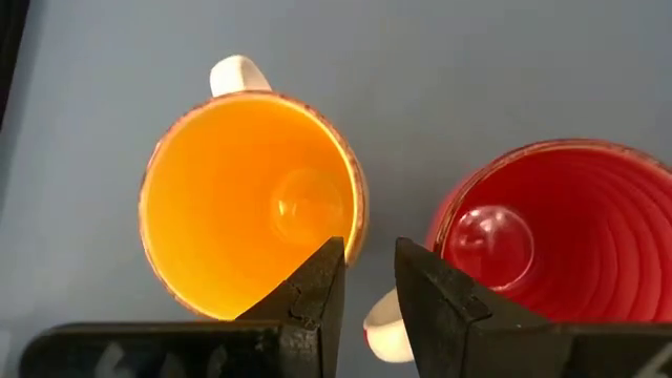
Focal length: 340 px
In the camera on the hand, the white handle at x=236, y=77 is how much up or down from the gripper center line in inches?
Looks like 2.1 inches up.
Can you tell me the distance from the gripper's fingers to the orange-yellow mug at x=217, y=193 in inches?
I estimate 3.3 inches.
how much further forward from fingertips to the white handle at x=236, y=77
I need it in inches.
Something like 2.3 inches.
Would lining up on the white handle at x=236, y=77 mean heading right?
No
